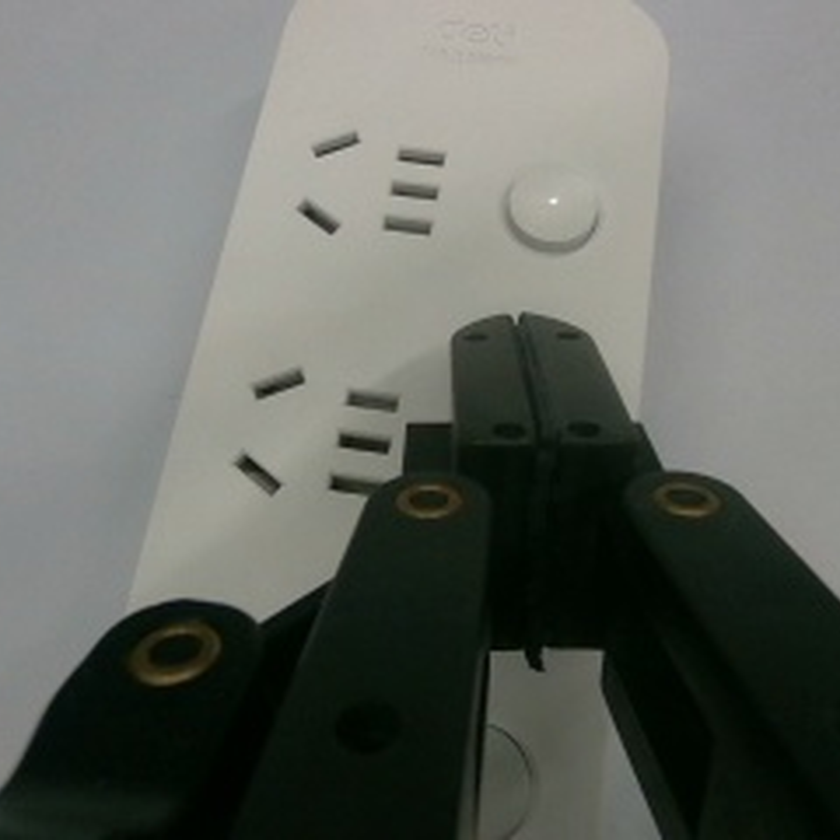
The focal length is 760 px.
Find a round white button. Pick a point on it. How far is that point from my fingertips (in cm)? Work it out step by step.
Where the fingertips would meet: at (530, 434), depth ≈ 11.2 cm
Round white button: at (551, 194), depth ≈ 12.6 cm
Ahead = object depth - fingertip depth = 12.6 - 11.2 = 1.4 cm
Right of the fingertips ≈ 0.5 cm
Down from the fingertips ≈ -4.0 cm
Straight-line distance = sqrt(ahead^2 + right^2 + down^2) = sqrt(1.4^2 + 0.5^2 + (-4.0)^2) = 4.3 cm
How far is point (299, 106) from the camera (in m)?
0.134
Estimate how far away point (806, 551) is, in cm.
13.8
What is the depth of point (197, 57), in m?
0.175
